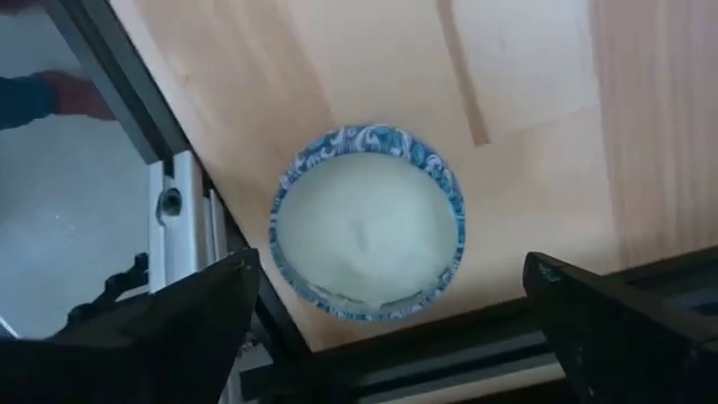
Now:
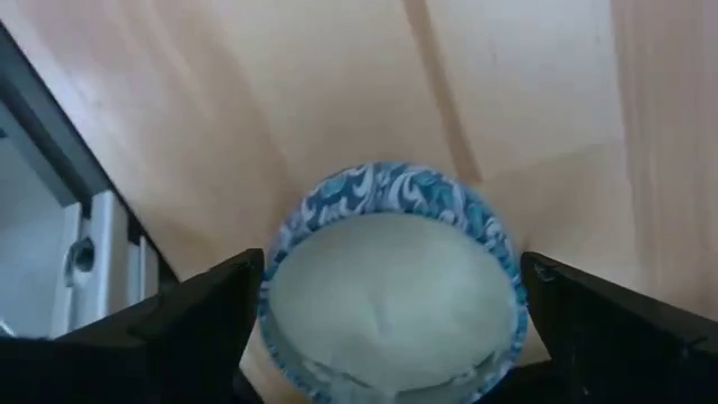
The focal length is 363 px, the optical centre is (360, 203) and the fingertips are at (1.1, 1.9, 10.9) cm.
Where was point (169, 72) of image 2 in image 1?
[246, 52]
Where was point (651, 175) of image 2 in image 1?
[619, 139]
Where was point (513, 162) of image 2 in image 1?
[514, 126]
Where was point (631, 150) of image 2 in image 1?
[605, 120]
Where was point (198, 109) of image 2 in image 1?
[267, 81]
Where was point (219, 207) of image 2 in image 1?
[277, 164]
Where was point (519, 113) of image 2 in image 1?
[521, 88]
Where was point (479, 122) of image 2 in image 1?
[490, 95]
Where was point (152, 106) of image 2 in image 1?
[229, 79]
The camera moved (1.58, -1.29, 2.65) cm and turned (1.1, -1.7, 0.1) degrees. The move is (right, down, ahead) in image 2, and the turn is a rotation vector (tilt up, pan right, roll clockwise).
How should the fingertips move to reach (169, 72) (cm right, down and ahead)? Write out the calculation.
Match in image 1: (246, 52)
Lens distortion: small
Corrected for the turn = (246, 52) rotated by (-1.1, 1.7, -0.1) degrees = (258, 62)
Shift in x = 258 - 169 = 89 px
Pixels from centre = 258 - 360 = -102 px
Depth = (focal length × move right - pixels from centre × move ahead) / shift = (363 × 1.58 - (-102) × 2.65) / 89 = (573.54 - (-270.3)) / 89 = 843.84 / 89 = 9.5 cm
Right of the camera = (x - centre x) × depth / focal length = (169 - 360) × 9.5 / 363 = -5.0 cm
Down from the camera = (y - centre y) × depth / focal length = (72 - 203) × 9.5 / 363 = -3.4 cm
Offset = (right, down, depth) - fingertips = (-5.0, -3.4, 9.5) - (1.1, 1.9, 10.9) = (-6.1, -5.3, -1.4) cm
Between the fingers? no
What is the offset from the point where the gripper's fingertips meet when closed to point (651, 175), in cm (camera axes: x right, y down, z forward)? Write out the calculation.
Match in image 1: (619, 139)
Lens distortion: small
Corrected for the turn = (619, 139) rotated by (-1.1, 1.7, -0.1) degrees = (635, 144)
Shift in y = 144 - 175 = -31 px
Pixels from centre = 144 - 203 = -59 px
Depth = (focal length × move down - pixels from centre × move ahead) / shift = (363 × (-1.29) - (-59) × 2.65) / (-31) = (-468.27 - (-156.35)) / (-31) = -311.92 / (-31) = 10.1 cm
Right of the camera = (x - centre x) × depth / focal length = (651 - 360) × 10.1 / 363 = 8.1 cm
Down from the camera = (y - centre y) × depth / focal length = (175 - 203) × 10.1 / 363 = -0.8 cm
Offset = (right, down, depth) - fingertips = (8.1, -0.8, 10.1) - (1.1, 1.9, 10.9) = (7.0, -2.7, -0.8) cm
Between the fingers? no
